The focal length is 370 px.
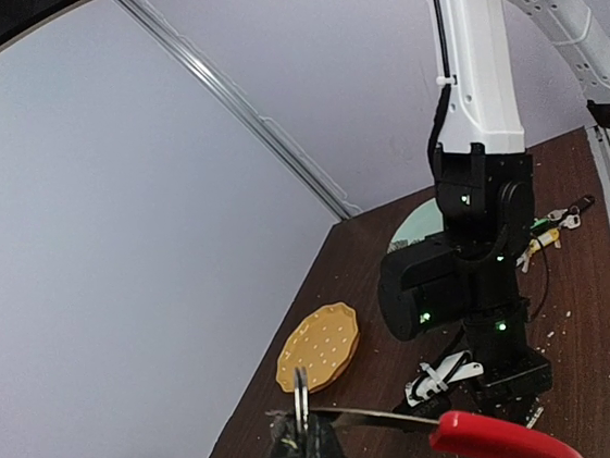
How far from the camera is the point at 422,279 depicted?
0.262 metres

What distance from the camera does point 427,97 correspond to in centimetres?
70.1

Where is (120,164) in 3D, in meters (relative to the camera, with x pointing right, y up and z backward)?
(-0.401, 0.142, -0.719)

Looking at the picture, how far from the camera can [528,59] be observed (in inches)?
20.23

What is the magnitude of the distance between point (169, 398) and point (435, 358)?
516 mm

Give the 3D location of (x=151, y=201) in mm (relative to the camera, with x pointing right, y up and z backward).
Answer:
(-332, 61, -745)

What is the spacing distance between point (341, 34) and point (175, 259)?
0.585m

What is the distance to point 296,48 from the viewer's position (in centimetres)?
74.8

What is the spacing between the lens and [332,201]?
104.0 cm

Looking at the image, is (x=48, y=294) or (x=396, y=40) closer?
(x=48, y=294)

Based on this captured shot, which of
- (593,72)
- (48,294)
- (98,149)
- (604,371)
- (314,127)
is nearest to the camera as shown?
(604,371)

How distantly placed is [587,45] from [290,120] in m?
0.728

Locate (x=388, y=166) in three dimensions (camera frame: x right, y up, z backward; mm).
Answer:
(208, 155, -887)

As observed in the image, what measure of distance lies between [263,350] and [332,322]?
0.215 meters

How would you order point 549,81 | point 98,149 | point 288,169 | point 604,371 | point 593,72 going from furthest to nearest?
point 288,169, point 98,149, point 549,81, point 593,72, point 604,371

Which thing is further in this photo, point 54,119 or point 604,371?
point 54,119

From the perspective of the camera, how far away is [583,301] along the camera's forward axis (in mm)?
339

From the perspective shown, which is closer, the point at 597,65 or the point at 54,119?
the point at 597,65

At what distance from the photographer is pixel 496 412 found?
0.276 meters

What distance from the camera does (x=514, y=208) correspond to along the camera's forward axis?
0.790 feet

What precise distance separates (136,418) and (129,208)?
0.429 meters

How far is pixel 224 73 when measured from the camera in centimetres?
88.4

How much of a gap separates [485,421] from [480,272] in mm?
227
